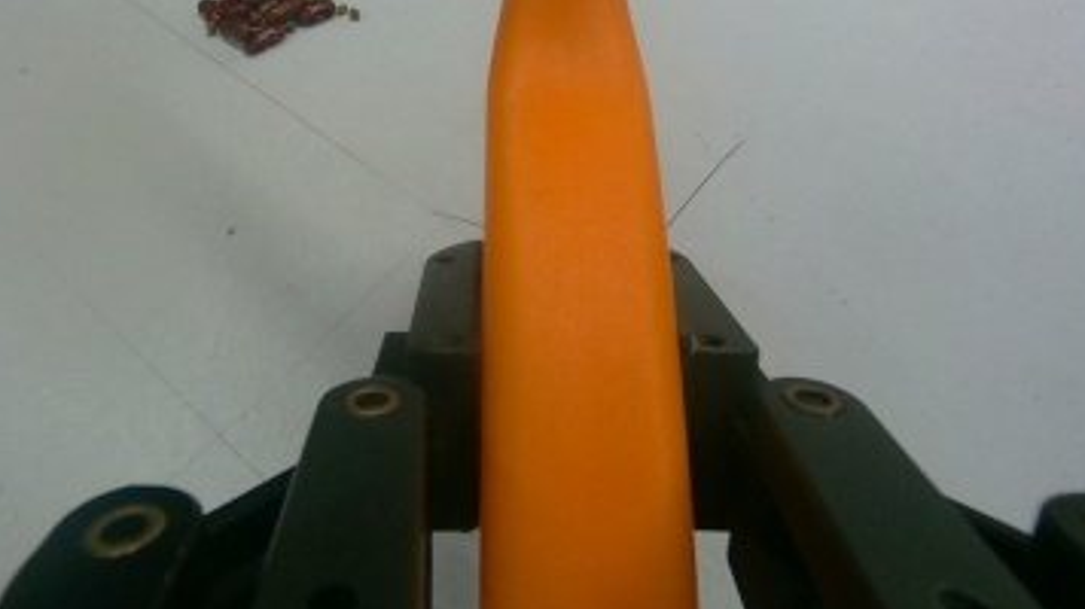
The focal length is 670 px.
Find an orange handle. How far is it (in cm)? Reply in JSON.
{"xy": [586, 485], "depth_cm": 6.9}
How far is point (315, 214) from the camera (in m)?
0.22
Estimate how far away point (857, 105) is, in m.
0.25
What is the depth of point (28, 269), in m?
0.20
